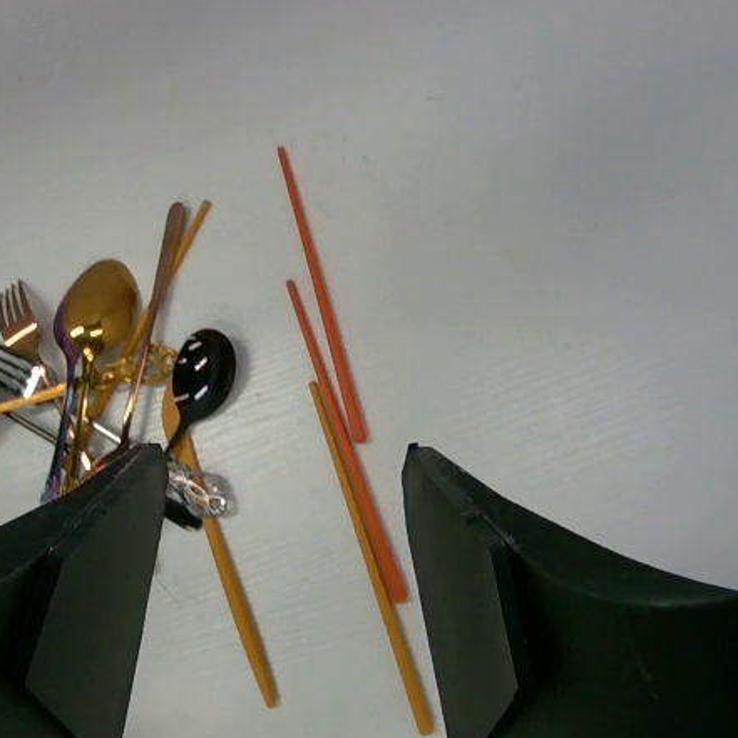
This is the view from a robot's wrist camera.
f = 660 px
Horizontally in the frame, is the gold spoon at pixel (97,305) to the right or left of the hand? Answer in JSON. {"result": "left"}
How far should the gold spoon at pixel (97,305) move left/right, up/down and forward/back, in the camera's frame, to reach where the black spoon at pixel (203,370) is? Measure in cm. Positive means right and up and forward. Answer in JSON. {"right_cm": 6.8, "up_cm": -4.0, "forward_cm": -3.3}
